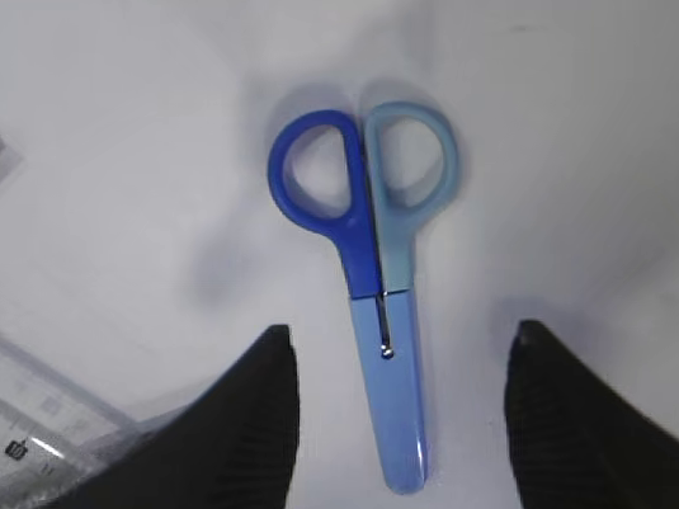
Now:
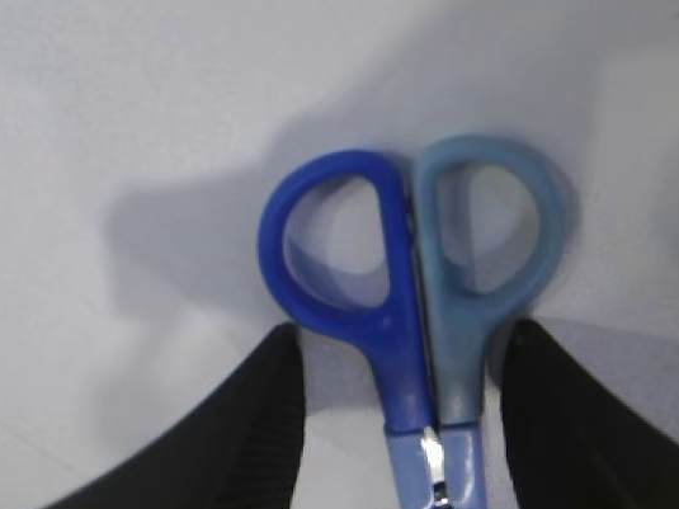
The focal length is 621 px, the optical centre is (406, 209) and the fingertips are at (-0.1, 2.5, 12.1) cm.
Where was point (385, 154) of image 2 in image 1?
[346, 114]
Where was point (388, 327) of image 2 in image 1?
[352, 225]
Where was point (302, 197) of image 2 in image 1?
[294, 141]
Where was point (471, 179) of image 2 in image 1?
[401, 133]
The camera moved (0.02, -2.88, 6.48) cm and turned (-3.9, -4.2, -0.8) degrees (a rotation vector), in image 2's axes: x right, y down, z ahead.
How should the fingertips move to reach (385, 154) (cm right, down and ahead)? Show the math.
Same point in image 1: (346, 114)
Lens distortion: small
With the camera's turn undone = (346, 114) rotated by (3.9, 4.2, 0.8) degrees = (393, 70)
Disparity in y = 70 − 154 = -84 px
Pixels from centre = 70 − 209 = -139 px
Depth = (focal length × move down − pixels from centre × move ahead) ÷ disparity = (621 × (-2.88) − (-139) × 6.48) ÷ (-84) = (-1788.48 − (-900.72)) ÷ (-84) = -887.76 ÷ (-84) = 10.6 cm
Right of the camera = (x − centre x) × depth ÷ focal length = (385 − 406) × 10.6 ÷ 621 = -0.4 cm
Down from the camera = (y − centre y) × depth ÷ focal length = (154 − 209) × 10.6 ÷ 621 = -0.9 cm
Offset = (right, down, depth) − fingertips = (-0.4, -0.9, 10.6) − (-0.1, 2.5, 12.1) = (-0.3, -3.4, -1.5) cm
Between the fingers? no
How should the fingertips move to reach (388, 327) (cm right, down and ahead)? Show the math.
Same point in image 1: (352, 225)
Lens distortion: small
With the camera's turn undone = (352, 225) rotated by (3.9, 4.2, 0.8) degrees = (398, 182)
Disparity in y = 182 − 327 = -145 px
Pixels from centre = 182 − 209 = -27 px
Depth = (focal length × move down − pixels from centre × move ahead) ÷ disparity = (621 × (-2.88) − (-27) × 6.48) ÷ (-145) = (-1788.48 − (-174.96)) ÷ (-145) = -1613.52 ÷ (-145) = 11.1 cm
Right of the camera = (x − centre x) × depth ÷ focal length = (388 − 406) × 11.1 ÷ 621 = -0.3 cm
Down from the camera = (y − centre y) × depth ÷ focal length = (327 − 209) × 11.1 ÷ 621 = 2.1 cm
Offset = (right, down, depth) − fingertips = (-0.3, 2.1, 11.1) − (-0.1, 2.5, 12.1) = (-0.2, -0.4, -1.0) cm
Between the fingers? yes
